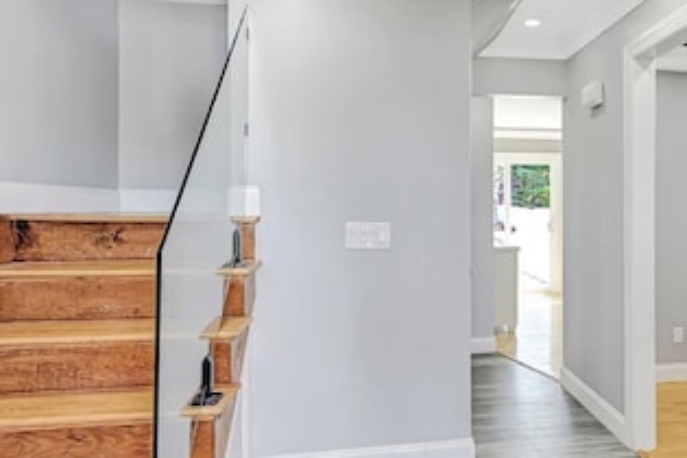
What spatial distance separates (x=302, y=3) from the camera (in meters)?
2.86

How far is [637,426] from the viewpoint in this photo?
9.12ft

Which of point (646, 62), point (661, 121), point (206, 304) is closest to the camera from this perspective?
point (206, 304)

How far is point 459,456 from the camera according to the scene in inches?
114

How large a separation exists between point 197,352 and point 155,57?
2.43 metres

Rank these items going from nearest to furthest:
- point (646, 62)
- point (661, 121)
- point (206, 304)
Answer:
1. point (206, 304)
2. point (646, 62)
3. point (661, 121)

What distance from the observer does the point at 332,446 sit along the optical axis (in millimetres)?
2948

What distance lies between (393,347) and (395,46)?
1640 mm

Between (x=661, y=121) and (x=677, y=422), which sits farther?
(x=661, y=121)

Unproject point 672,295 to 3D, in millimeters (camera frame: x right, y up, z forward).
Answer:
(2755, -571, 3867)

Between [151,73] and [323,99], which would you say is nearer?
[323,99]

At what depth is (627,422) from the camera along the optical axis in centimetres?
284

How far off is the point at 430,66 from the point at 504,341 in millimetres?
3735

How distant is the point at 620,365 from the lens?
2.96 metres

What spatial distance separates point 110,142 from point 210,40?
3.01 ft

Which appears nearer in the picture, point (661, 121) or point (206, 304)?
point (206, 304)

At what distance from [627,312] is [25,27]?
3537mm

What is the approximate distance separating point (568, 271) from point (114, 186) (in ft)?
10.6

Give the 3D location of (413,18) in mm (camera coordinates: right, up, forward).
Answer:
(400, 1152, 2813)

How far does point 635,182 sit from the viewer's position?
2.72 m

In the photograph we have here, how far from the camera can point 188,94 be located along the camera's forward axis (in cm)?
391

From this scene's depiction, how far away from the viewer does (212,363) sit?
7.86 ft

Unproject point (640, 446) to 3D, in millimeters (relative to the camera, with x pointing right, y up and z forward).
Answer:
(1726, -1277, 2762)
